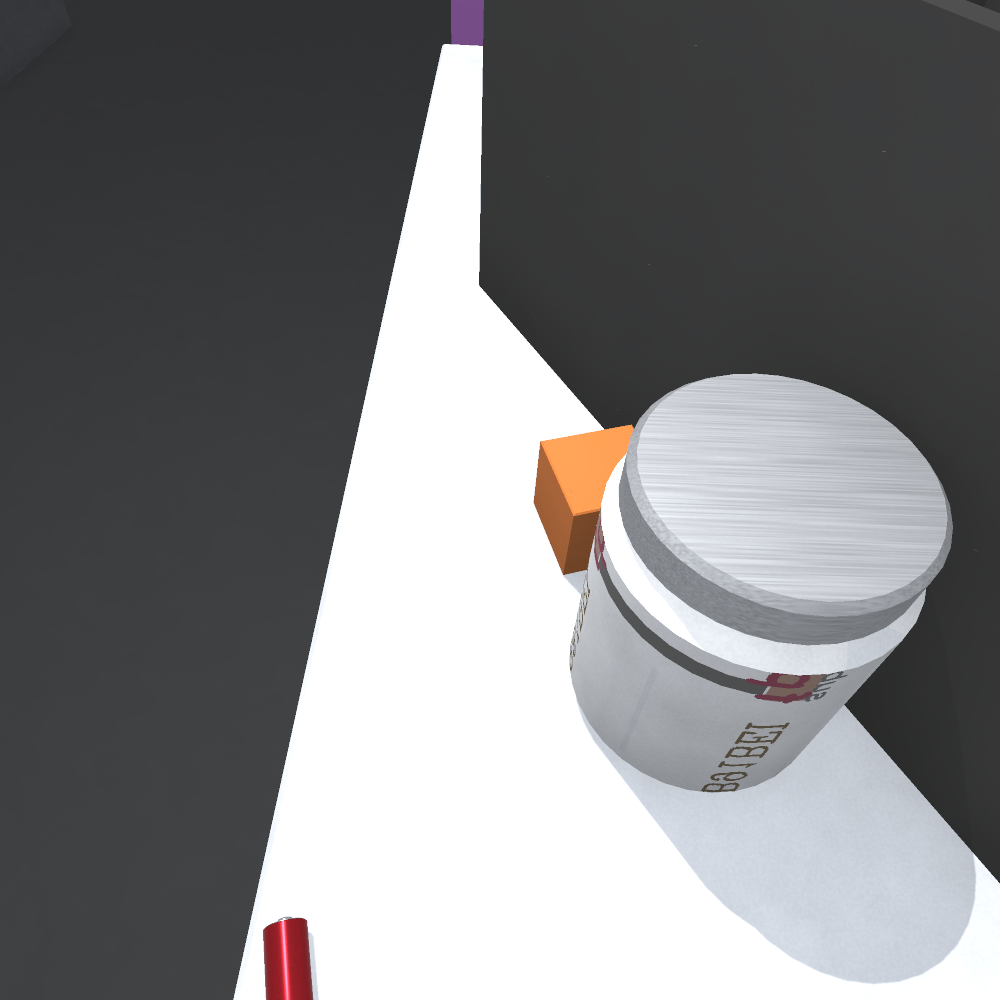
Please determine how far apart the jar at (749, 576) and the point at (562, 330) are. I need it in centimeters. It comes to 18.7 centimeters.
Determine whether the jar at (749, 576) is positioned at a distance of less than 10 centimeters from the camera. nope
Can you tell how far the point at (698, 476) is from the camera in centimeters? Around 16.0 centimeters.
